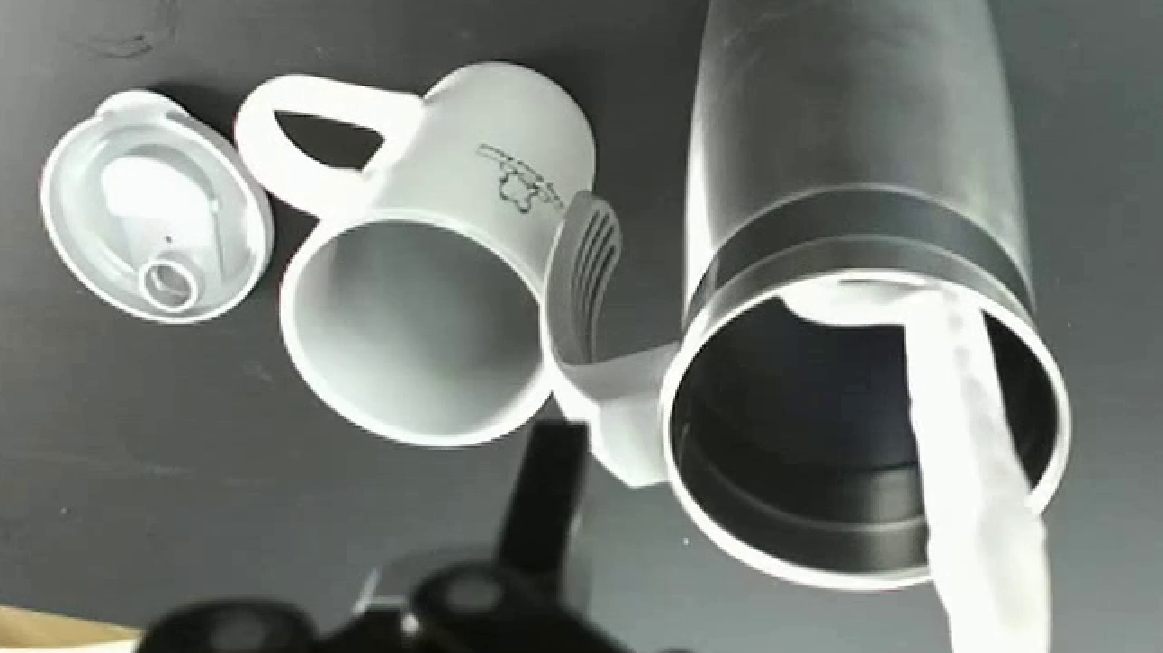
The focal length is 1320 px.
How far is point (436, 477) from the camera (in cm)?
59.3
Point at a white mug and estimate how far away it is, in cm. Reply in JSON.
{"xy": [409, 295], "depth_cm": 44.4}
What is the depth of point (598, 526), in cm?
60.3
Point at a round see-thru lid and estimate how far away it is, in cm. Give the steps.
Location: (153, 205)
Opposite edges: (72, 129), (242, 299)
Size in the image = √((242 − 72)² + (299 − 129)²) = 240 px
Actual size ≈ 8.8 cm
Distance = focal length × actual size ÷ size in the image = 1320 × 8.8 ÷ 240 = 48.4 cm
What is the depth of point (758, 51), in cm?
36.6
